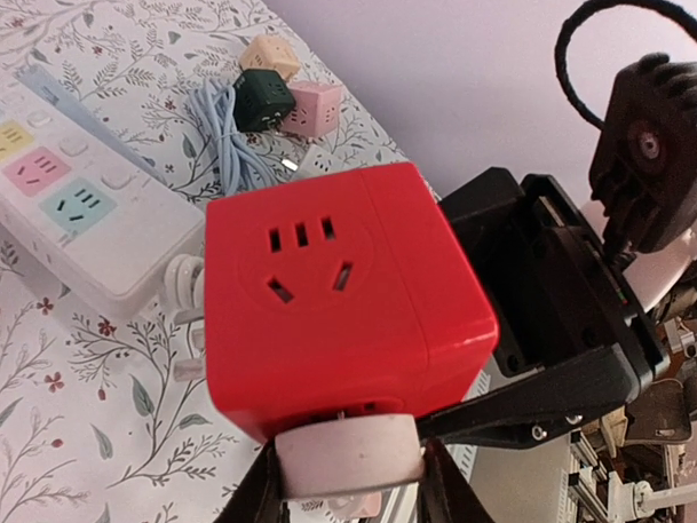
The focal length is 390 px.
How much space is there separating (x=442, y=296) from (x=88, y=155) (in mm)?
221

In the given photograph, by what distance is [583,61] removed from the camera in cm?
52.5

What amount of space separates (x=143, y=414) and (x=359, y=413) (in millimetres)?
230

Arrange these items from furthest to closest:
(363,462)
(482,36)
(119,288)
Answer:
1. (482,36)
2. (119,288)
3. (363,462)

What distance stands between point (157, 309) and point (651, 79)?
323 millimetres

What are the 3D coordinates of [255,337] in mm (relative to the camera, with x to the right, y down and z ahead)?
(-18, 15, 75)

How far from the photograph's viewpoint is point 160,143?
13.66 inches

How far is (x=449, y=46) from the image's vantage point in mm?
609

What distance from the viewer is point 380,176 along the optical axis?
0.333 ft

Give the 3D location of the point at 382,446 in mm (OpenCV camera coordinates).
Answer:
(7, 40, 77)

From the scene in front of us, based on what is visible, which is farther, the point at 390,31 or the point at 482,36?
the point at 390,31

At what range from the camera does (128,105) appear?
13.17 inches

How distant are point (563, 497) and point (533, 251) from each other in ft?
2.529

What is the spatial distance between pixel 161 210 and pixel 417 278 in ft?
0.563

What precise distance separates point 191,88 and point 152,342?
0.299 meters

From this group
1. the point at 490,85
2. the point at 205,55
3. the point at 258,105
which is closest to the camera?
the point at 258,105

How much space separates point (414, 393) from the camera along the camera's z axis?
0.278 ft

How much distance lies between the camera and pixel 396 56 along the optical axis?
0.656 meters

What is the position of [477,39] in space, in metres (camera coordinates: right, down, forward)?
(0.226, -0.389, 0.584)

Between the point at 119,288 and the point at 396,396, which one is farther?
the point at 119,288

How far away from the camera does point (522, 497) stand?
1.685 ft

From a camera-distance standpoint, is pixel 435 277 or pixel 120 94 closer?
pixel 435 277

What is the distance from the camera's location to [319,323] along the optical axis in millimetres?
75
